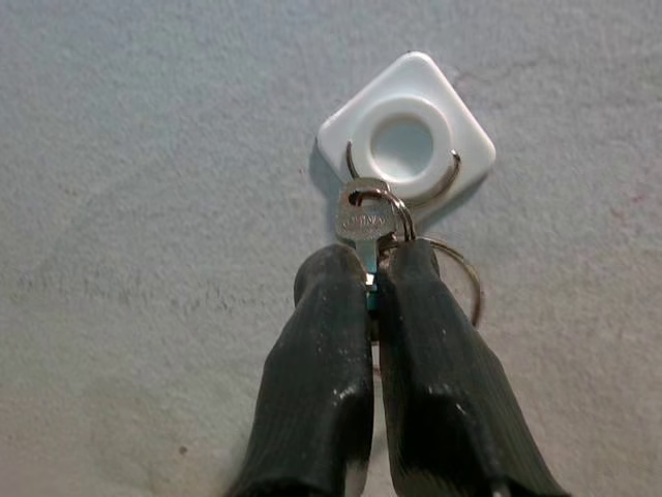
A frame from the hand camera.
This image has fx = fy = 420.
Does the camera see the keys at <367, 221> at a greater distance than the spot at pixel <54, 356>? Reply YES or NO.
NO
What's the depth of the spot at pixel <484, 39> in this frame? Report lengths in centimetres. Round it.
Roughly 11cm.
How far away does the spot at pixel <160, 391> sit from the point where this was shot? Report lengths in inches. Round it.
Roughly 7in from the viewpoint.
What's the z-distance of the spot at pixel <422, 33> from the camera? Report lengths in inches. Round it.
That's 5in.
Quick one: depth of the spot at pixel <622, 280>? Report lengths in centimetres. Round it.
The spot at pixel <622, 280> sits about 12cm away.
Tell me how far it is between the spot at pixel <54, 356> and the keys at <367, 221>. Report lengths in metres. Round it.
It's about 0.16m.
